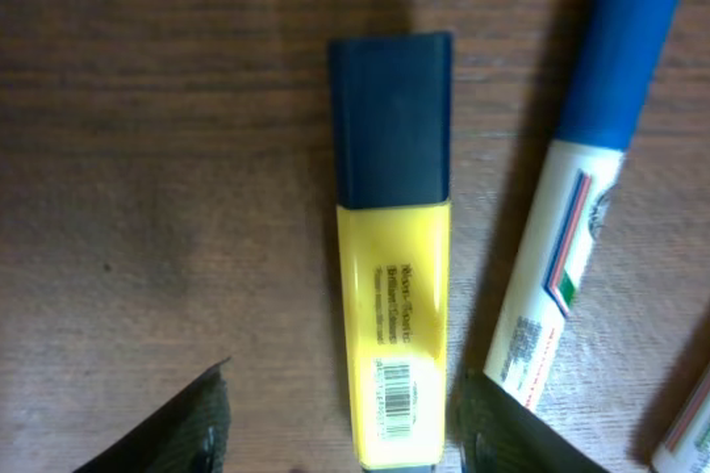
* **the blue-capped whiteboard marker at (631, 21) forward offset from the fingertips along the gripper's axis:** 23 mm
* **sideways offset of the blue-capped whiteboard marker from fingertips:** Right by 57 mm
* **Camera frame vertical offset sign from the gripper axis for the yellow highlighter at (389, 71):** Up
